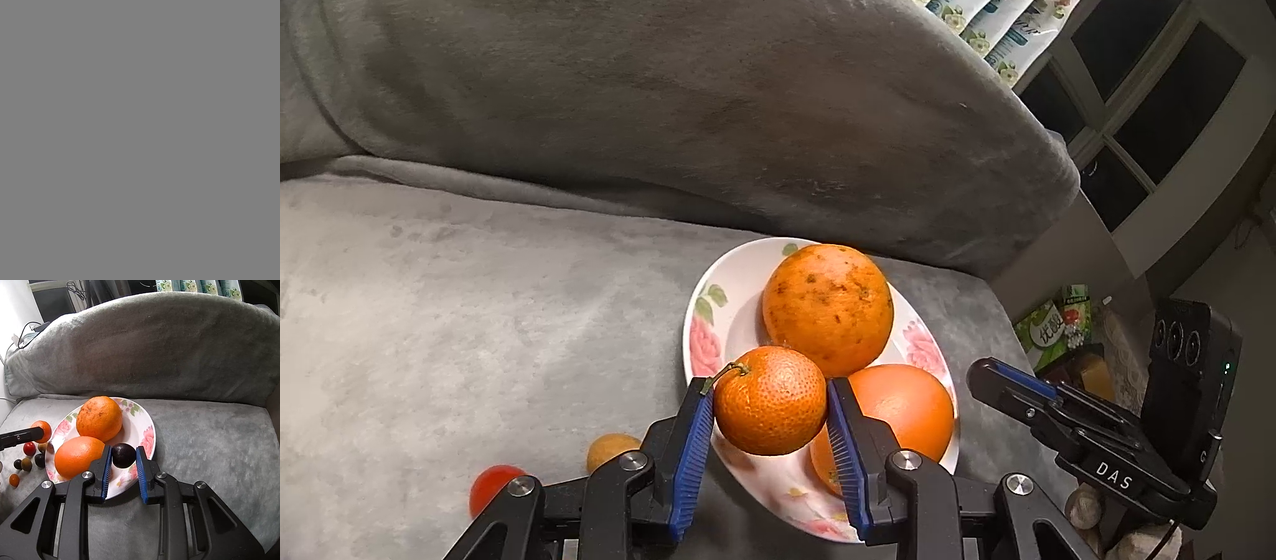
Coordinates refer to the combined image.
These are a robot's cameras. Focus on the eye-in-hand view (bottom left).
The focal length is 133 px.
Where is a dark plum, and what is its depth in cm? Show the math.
Pixel: (123, 455)
Edges: (122, 442), (125, 468)
Size in pixels = sqrt((125 - 122)^2 + (468 - 442)^2) = 26 px
Physical size ≈ 2.3 cm
Distance = focal length * physical size / size in pixels = 133 * 2.3 / 26 = 11.8 cm
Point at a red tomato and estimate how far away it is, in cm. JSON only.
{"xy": [29, 448], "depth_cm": 22.5}
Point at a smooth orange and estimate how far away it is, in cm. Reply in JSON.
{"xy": [78, 455], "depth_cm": 13.4}
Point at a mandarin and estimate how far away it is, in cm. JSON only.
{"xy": [47, 432], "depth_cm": 17.7}
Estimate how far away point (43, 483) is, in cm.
6.4
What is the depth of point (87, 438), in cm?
15.5
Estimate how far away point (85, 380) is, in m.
0.275
